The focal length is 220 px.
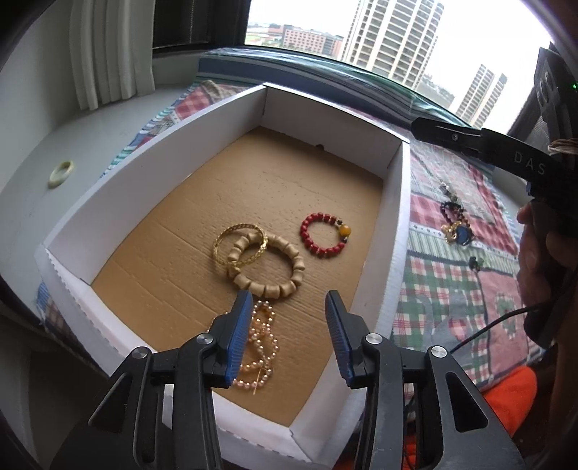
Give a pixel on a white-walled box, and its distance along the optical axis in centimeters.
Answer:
(325, 112), 36.8 centimeters

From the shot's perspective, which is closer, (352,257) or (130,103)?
(352,257)

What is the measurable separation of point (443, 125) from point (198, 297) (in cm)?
27.4

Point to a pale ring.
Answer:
(61, 173)

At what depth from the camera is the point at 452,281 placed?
0.307m

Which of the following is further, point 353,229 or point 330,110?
point 330,110

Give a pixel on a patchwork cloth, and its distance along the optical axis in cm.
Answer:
(451,289), 29.8 cm

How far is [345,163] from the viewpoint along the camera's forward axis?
0.414 m

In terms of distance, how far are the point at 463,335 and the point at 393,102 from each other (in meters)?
0.663

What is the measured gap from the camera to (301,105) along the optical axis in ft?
1.230

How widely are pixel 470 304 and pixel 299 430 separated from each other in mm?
349

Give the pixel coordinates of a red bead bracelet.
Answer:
(323, 235)

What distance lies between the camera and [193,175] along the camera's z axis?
1.057 feet

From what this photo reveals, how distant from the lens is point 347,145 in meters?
0.397

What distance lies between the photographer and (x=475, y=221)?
43.0 cm

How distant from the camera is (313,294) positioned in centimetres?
25.2

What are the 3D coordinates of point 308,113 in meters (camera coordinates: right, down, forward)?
(0.041, -0.244, 0.383)

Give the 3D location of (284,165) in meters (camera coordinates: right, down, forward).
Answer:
(-0.006, -0.128, 0.374)

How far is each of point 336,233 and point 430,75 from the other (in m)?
0.829

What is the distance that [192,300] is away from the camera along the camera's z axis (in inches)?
8.74

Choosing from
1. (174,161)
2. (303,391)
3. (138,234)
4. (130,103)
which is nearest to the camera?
(303,391)

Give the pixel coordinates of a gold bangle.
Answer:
(240, 246)

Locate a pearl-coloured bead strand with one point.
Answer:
[258,343]
